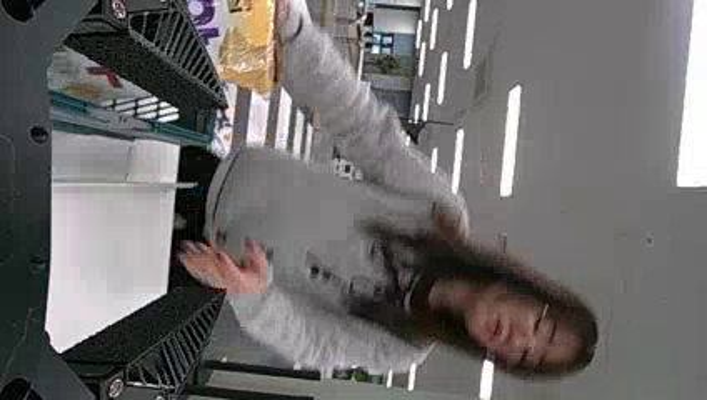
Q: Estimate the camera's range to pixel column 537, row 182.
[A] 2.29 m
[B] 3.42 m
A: [B] 3.42 m
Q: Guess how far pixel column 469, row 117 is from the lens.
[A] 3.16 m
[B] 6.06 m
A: [B] 6.06 m
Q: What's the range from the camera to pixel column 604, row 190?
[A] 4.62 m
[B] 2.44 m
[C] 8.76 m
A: [B] 2.44 m
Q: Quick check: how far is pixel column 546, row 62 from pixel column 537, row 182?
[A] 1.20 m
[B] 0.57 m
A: [A] 1.20 m
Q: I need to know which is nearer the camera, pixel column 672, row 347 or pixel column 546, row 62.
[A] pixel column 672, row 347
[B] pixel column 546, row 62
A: [A] pixel column 672, row 347
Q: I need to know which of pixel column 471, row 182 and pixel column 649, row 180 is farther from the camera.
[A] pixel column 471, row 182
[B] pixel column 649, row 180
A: [A] pixel column 471, row 182
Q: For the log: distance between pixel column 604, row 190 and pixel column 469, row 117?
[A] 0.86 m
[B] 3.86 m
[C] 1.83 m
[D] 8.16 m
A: [B] 3.86 m
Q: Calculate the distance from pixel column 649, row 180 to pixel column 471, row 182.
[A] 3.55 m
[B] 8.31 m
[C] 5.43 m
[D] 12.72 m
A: [A] 3.55 m
